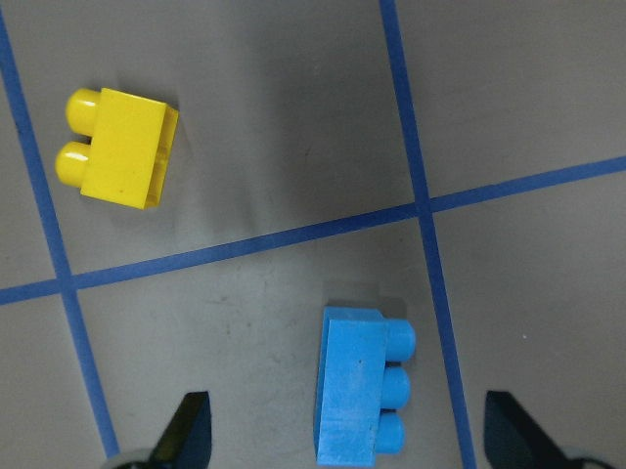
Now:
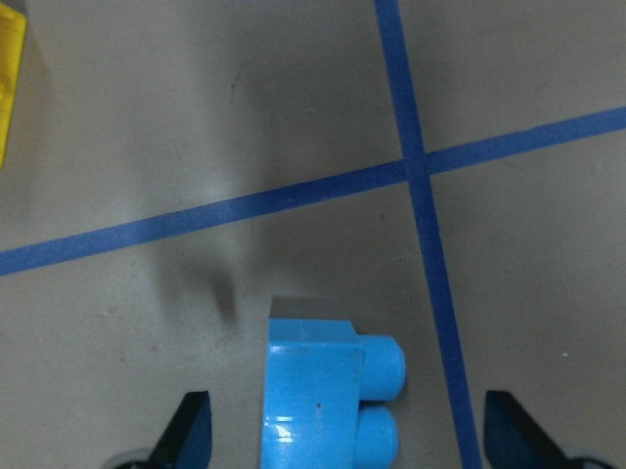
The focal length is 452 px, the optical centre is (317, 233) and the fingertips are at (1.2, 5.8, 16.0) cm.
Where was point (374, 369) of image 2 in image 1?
[395, 340]
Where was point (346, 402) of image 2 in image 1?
[377, 360]
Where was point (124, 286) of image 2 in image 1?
[232, 283]
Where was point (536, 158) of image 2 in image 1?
[503, 203]
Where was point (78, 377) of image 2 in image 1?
[199, 344]
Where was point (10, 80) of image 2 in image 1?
[167, 151]
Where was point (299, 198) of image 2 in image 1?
[347, 227]
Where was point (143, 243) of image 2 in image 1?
[245, 255]
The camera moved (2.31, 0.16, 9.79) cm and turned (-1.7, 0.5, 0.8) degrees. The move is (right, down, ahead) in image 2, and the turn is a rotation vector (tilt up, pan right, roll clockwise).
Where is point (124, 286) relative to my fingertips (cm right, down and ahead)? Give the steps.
Same point in image 1: (232, 283)
Lens distortion: small
Corrected for the turn = (232, 283) rotated by (1.7, -0.5, -0.8) degrees = (229, 271)
Parallax in x = 229 - 124 = 105 px
Pixels from centre = 229 - 317 = -88 px
Depth = (focal length · move right - pixels from centre · move ahead) / parallax = (452 · 2.31 - (-88) · 9.79) / 105 = (1044.12 - (-861.52)) / 105 = 1905.64 / 105 = 18.1 cm
Right of the camera = (x - centre x) · depth / focal length = (124 - 317) · 18.1 / 452 = -7.7 cm
Down from the camera = (y - centre y) · depth / focal length = (286 - 233) · 18.1 / 452 = 2.1 cm
From the fingertips = (right, down, depth) - fingertips = (-7.7, 2.1, 18.1) - (1.2, 5.8, 16.0) = (-8.9, -3.7, 2.1) cm
Would the fingertips close on that exact spot? no
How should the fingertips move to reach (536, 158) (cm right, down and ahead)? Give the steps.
Same point in image 1: (503, 203)
Lens distortion: small
Corrected for the turn = (503, 203) rotated by (1.7, -0.5, -0.8) degrees = (498, 187)
Parallax in x = 498 - 536 = -38 px
Pixels from centre = 498 - 317 = 181 px
Depth = (focal length · move right - pixels from centre · move ahead) / parallax = (452 · 2.31 - 181 · 9.79) / (-38) = (1044.12 - 1771.99) / (-38) = -727.87 / (-38) = 19.2 cm
Right of the camera = (x - centre x) · depth / focal length = (536 - 317) · 19.2 / 452 = 9.3 cm
Down from the camera = (y - centre y) · depth / focal length = (158 - 233) · 19.2 / 452 = -3.2 cm
From the fingertips = (right, down, depth) - fingertips = (9.3, -3.2, 19.2) - (1.2, 5.8, 16.0) = (8.1, -9.0, 3.2) cm
Would the fingertips close on that exact spot? no
